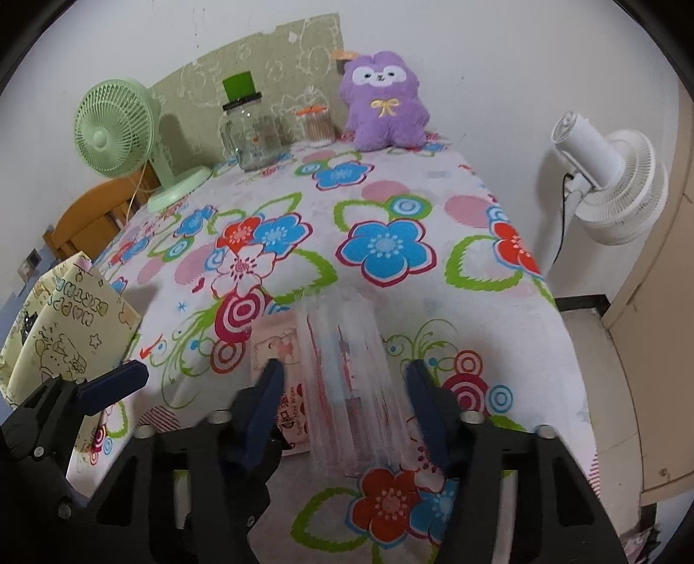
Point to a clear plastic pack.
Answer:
(347, 347)

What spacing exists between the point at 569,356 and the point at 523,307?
4.8cm

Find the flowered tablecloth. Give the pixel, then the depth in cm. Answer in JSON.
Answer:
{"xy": [382, 247], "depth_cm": 21.5}

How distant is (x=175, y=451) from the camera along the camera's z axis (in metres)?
0.058

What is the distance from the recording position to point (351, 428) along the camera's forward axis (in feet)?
0.357

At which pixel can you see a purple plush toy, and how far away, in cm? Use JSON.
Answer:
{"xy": [384, 100], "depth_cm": 33.2}

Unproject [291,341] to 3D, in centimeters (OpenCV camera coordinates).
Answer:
(-3.2, 2.7, 15.7)

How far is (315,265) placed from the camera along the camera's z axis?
0.215 m

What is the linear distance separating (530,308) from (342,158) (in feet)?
1.130

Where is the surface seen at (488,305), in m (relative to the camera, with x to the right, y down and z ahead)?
(0.096, 0.006, 0.160)

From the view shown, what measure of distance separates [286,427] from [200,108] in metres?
0.662

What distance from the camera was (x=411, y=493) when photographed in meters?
0.099

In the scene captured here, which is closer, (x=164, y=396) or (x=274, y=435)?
(x=274, y=435)

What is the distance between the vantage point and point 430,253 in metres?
0.202

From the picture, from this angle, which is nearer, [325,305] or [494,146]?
[325,305]

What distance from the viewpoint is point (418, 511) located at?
9.2 centimetres

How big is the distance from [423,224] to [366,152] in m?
0.230

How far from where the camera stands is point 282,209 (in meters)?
0.294

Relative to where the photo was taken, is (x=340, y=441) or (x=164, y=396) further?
(x=164, y=396)

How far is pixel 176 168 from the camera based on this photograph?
54.6 cm

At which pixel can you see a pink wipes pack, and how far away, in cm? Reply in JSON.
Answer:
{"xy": [282, 347], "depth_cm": 15.5}
